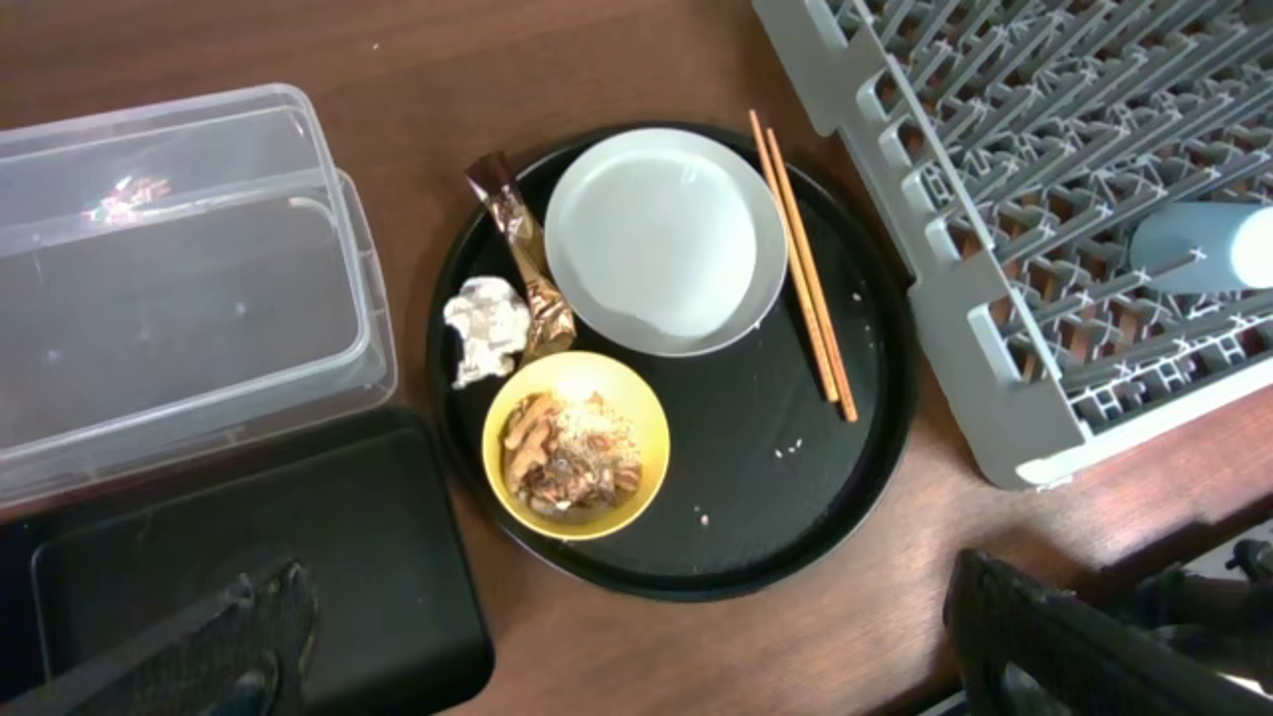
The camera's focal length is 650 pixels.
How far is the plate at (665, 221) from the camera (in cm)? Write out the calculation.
Actual size ~ 18.6 cm
Opposite edges: (545, 241), (784, 241)
Size in the image = 784 - 545 = 239 px
Depth = focal length * actual size / size in the image = 650 * 18.6 / 239 = 50.6 cm
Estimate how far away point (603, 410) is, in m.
0.455
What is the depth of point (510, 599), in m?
0.435
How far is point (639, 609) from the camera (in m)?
0.444
